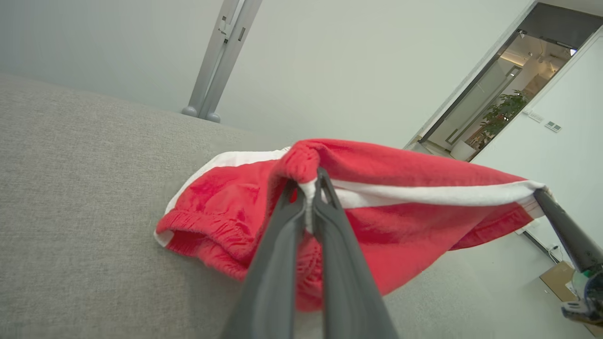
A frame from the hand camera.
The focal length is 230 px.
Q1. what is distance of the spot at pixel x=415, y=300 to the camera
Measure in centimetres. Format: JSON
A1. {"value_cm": 32.5}

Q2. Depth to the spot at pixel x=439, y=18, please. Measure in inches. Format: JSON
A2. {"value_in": 31.2}

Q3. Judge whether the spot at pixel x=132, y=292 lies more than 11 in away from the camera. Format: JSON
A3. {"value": false}

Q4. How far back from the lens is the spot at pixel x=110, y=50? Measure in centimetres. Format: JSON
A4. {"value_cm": 50.2}

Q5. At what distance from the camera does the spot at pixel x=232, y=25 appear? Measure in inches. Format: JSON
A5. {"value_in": 22.5}

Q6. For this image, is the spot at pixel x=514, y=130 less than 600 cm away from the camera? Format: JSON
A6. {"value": true}

